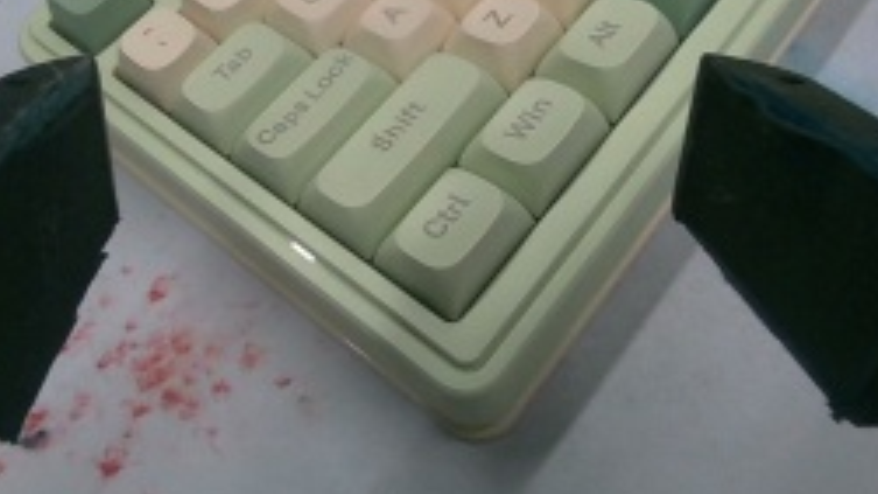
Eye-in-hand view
Tell me how wide the Ctrl key at (x=445, y=247) is. Answer in centimetres. A rough figure will do.
2 cm
What's the distance between the Ctrl key at (x=445, y=247) and the keyboard at (x=404, y=15)? Answer in centimetres. A rough figure will do.
5 cm
what is distance of the Ctrl key at (x=445, y=247) to the camera
Answer in centimetres. A rough figure will do.
12 cm
